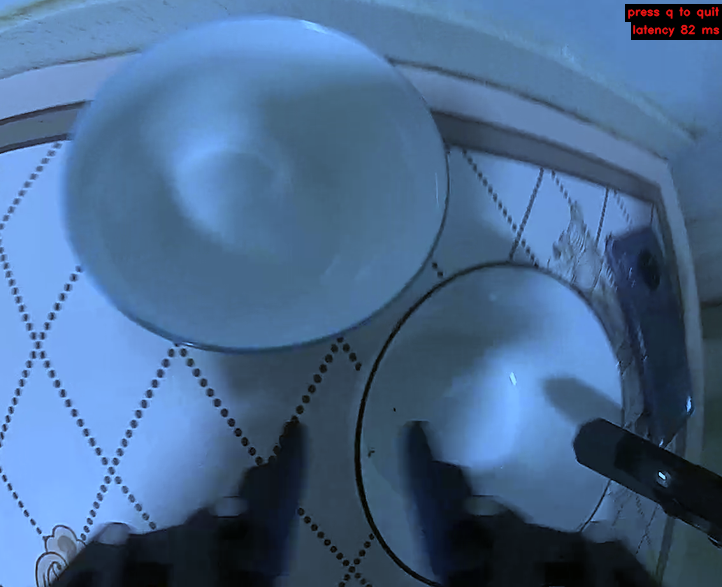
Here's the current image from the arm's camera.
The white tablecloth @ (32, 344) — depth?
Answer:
0.132 m
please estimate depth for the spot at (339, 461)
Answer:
0.161 m
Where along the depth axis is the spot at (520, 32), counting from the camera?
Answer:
0.194 m
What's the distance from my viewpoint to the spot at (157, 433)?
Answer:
0.142 m
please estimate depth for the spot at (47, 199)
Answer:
0.145 m
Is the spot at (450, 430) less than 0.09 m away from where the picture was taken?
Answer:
no
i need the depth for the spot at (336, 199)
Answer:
0.177 m
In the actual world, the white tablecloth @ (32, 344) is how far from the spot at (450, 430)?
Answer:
0.204 m
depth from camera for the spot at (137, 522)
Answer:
0.130 m
